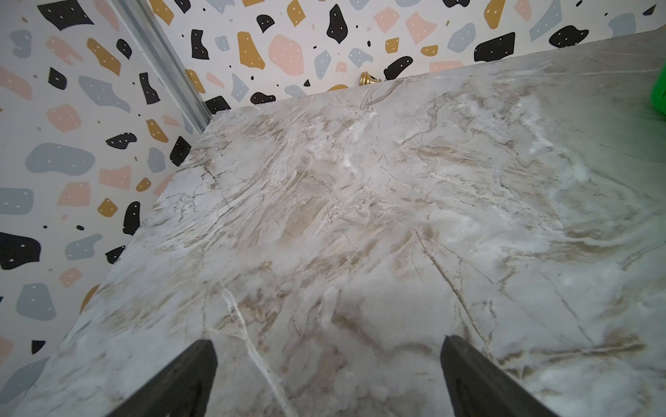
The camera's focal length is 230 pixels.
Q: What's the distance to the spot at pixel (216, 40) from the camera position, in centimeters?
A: Estimated at 37.0 centimeters.
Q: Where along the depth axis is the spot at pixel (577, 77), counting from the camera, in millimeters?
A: It's about 293 millimeters away.
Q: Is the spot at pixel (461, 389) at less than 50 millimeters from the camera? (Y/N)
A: N
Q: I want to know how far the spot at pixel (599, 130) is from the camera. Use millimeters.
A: It's about 232 millimeters away.
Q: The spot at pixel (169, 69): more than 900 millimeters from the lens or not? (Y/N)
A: N
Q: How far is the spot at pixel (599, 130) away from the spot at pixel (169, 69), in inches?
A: The distance is about 22.3 inches.
